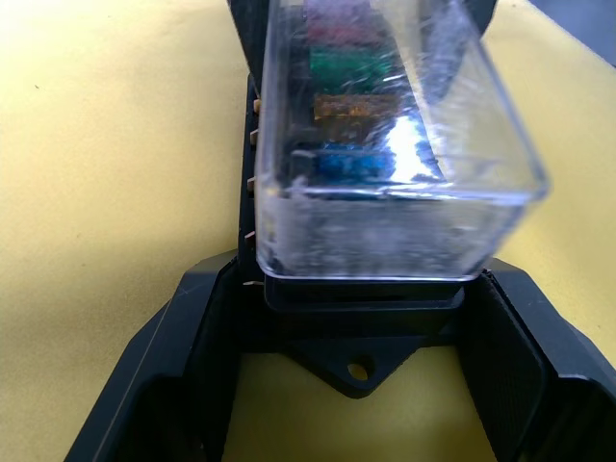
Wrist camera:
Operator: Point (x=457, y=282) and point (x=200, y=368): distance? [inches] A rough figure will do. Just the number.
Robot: 2
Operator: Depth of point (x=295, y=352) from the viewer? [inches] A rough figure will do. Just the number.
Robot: 3
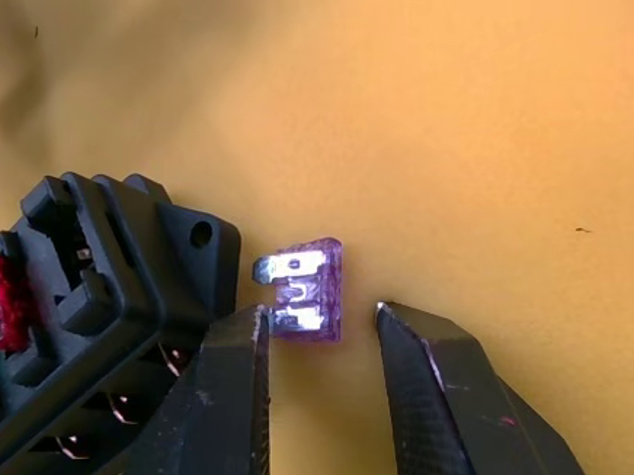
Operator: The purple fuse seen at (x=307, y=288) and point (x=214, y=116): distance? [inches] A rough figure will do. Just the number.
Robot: 2
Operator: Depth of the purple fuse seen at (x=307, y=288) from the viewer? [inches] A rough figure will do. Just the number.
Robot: 4
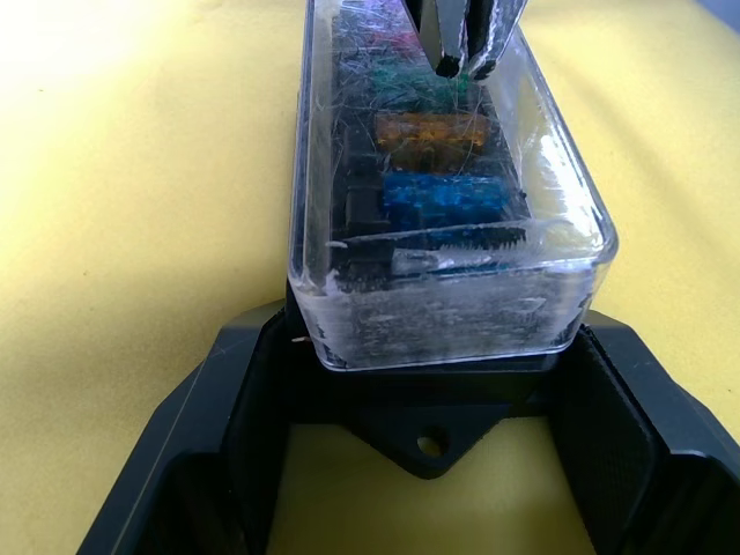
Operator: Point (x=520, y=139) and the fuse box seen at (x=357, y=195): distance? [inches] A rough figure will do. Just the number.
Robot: 1
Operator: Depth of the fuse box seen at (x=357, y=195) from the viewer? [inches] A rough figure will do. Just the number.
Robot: 3
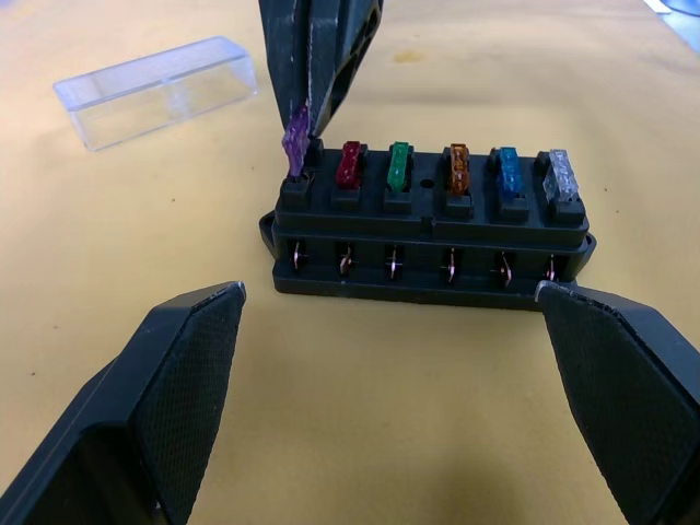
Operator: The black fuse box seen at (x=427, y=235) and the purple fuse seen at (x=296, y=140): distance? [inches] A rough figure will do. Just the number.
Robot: 2
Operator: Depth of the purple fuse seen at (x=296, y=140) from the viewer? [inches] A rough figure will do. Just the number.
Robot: 5
